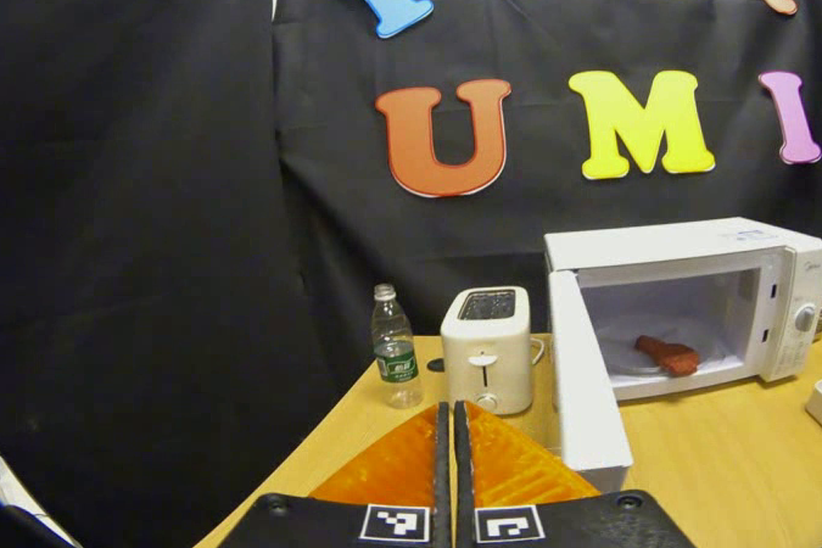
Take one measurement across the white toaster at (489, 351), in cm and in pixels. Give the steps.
True size ~ 11.1 cm
Edges: (443, 351), (532, 351)
Size in pixels = 532 - 443 = 89 px
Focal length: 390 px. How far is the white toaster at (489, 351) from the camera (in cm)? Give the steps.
Depth = focal length * true size / size in pixels = 390 * 11.1 / 89 = 48.6 cm
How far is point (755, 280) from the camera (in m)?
0.41
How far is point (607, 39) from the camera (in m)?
0.78
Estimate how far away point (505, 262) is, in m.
0.82
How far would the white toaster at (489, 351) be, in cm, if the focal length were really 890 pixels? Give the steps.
Depth = focal length * true size / size in pixels = 890 * 11.1 / 89 = 111.0 cm
